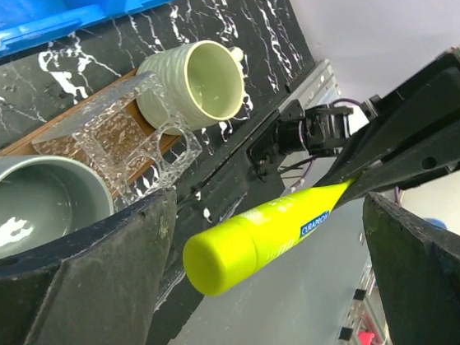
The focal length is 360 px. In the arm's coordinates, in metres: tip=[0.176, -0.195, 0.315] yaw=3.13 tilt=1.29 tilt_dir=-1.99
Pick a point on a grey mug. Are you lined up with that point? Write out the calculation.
Grey mug: pixel (19, 200)
Spot straight below the gripper: (17, 207)
Gap right in the image: about 0.000 m
Gap up in the image: about 0.006 m
Image right, in the arm's axes = (cos(yaw), sin(yaw)) = (cos(3.13), sin(3.13)) = (-1.000, 0.012)
Image up, in the arm's axes = (-sin(yaw), cos(yaw)) = (-0.012, -1.000)
Move = gap right * image right + gap up * image up = 0.000 * (-1.000, 0.012) + 0.006 * (-0.012, -1.000) = (0.000, -0.006) m
Goal = tip + move = (0.176, -0.195) + (0.000, -0.006) = (0.176, -0.201) m
Distance to move = sqrt(0.000^2 + (-0.006)^2) = 0.006 m
Lined up (within 0.02 m)? 0.006 < 0.02, so yes
